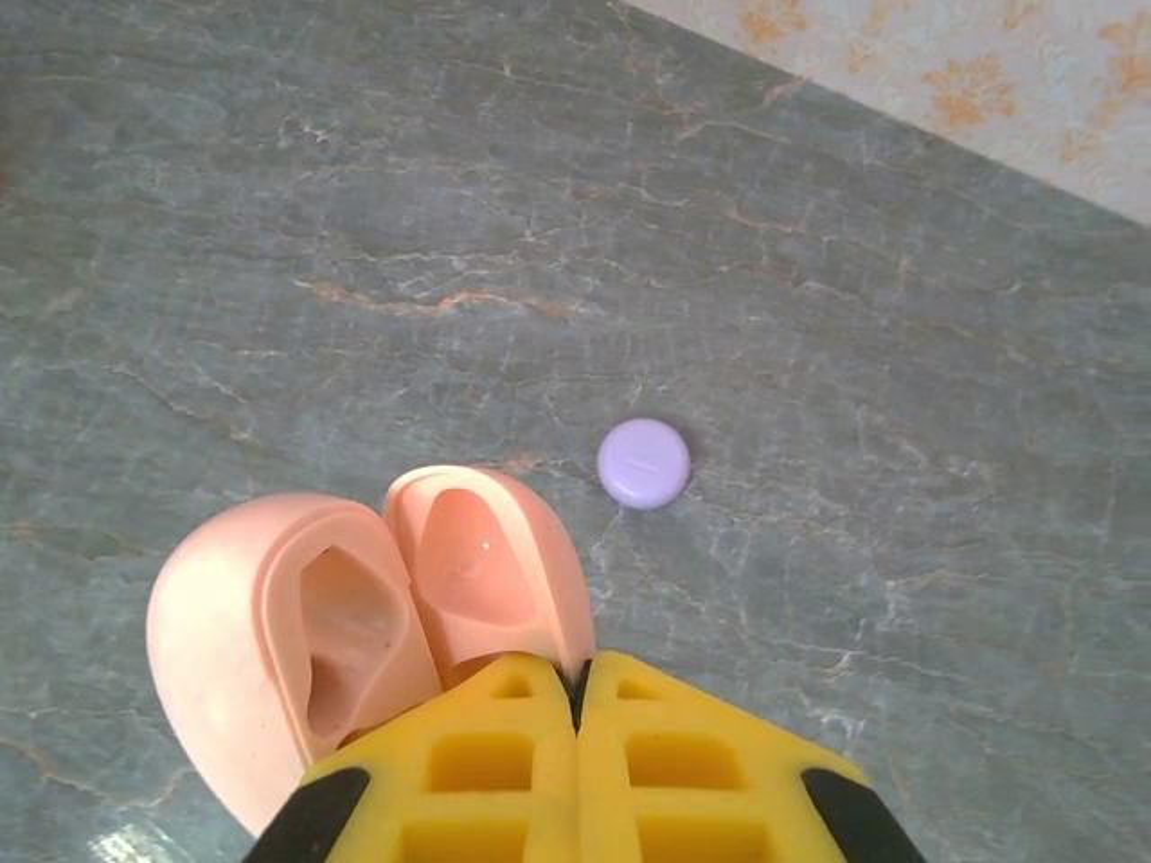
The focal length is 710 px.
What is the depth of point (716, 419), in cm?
39.8
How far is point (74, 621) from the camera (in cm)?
36.2
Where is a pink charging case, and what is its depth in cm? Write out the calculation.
Pixel: (310, 615)
Endpoints: (166, 710), (555, 515)
Apparent size = √((555 − 166)² + (710 − 515)²) = 435 px
True size ≈ 5.1 cm
Depth = focal length × true size ÷ apparent size = 710 × 5.1 ÷ 435 = 8.3 cm
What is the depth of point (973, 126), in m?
0.454
